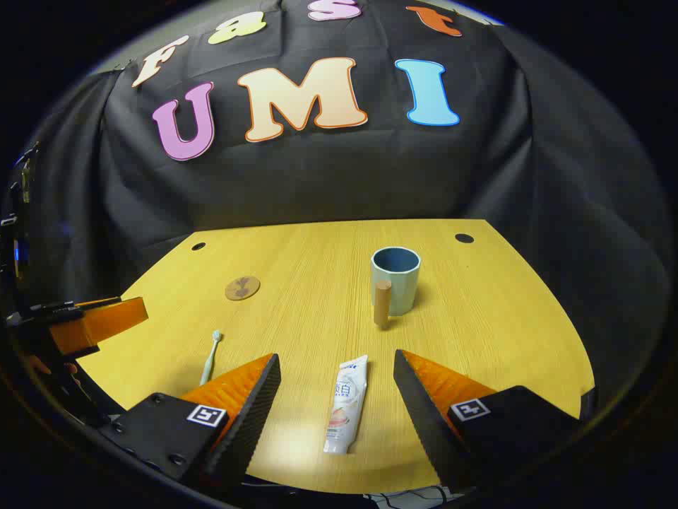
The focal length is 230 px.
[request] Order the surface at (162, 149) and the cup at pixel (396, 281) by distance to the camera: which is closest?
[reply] Going with the cup at pixel (396, 281).
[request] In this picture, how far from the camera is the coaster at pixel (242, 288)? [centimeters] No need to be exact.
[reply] That's 45 centimeters.
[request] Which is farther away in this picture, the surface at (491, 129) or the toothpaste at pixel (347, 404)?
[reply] Looks like the surface at (491, 129).
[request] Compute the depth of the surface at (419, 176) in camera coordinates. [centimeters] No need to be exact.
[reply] The depth is 67 centimeters.
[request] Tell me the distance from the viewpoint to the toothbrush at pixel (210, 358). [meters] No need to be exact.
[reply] Around 0.28 meters.
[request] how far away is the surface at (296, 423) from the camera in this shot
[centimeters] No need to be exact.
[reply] I'd say 20 centimeters.
